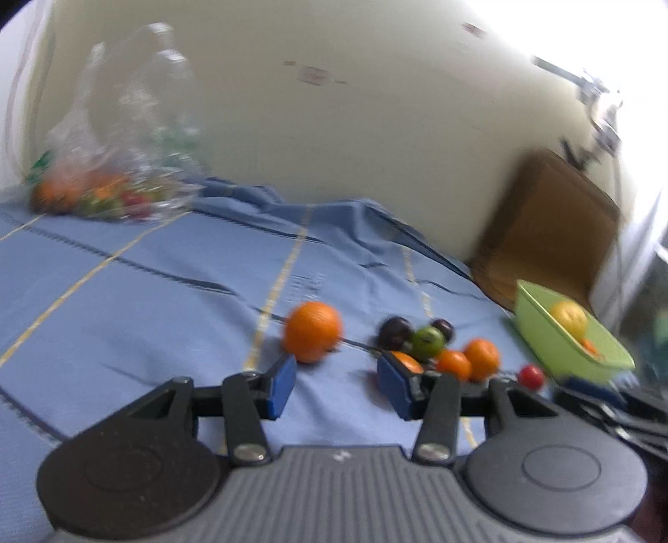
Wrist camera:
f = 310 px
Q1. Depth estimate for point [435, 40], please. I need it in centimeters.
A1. 33.7 cm

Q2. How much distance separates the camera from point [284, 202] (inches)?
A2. 18.1 in

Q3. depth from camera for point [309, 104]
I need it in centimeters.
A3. 38.6 cm

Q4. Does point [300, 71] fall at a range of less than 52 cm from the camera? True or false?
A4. true

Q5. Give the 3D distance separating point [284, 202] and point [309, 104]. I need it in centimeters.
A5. 15.5 cm

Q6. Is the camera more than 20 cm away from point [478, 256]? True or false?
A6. true

